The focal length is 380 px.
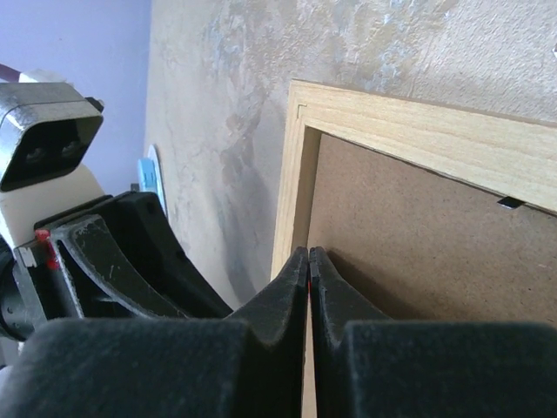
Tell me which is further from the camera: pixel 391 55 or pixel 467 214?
pixel 391 55

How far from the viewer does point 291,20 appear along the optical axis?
17.2cm

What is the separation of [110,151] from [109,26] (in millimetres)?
186

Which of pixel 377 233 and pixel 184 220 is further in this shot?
pixel 184 220

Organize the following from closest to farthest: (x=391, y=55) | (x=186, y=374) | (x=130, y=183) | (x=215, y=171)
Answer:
(x=186, y=374) → (x=391, y=55) → (x=215, y=171) → (x=130, y=183)

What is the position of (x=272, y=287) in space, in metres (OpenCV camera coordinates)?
(-0.001, 0.020, 0.099)

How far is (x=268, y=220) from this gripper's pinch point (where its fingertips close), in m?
0.07

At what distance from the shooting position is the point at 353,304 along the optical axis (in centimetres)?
8.6

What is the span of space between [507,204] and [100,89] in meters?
0.54

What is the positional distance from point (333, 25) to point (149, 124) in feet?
1.31

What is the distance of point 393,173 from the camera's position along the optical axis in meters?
0.11

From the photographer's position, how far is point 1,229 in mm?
178

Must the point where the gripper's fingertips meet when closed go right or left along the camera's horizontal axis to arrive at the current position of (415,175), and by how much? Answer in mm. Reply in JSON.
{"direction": "right", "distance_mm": 27}

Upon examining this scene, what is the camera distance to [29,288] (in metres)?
0.18

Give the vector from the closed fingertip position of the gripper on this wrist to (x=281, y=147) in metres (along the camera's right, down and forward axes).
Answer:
(-0.011, -0.049, 0.043)

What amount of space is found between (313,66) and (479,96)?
0.269ft

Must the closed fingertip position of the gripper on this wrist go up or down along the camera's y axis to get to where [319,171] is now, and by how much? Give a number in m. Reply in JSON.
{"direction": "up", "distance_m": 0.032}

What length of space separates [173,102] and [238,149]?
17.0cm

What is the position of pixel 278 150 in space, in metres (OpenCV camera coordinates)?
(0.001, -0.030, 0.194)

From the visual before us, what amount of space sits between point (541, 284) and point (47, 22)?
52.7cm

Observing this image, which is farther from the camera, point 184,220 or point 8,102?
point 184,220

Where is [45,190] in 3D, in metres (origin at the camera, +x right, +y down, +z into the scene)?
(-0.112, -0.009, 0.193)

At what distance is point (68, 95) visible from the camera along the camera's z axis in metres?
0.18

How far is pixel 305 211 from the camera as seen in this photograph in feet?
0.52

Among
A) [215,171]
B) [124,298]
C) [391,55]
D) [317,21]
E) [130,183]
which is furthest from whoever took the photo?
[130,183]

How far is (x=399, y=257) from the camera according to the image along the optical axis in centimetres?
11.6

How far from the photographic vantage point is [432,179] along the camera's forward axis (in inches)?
3.99
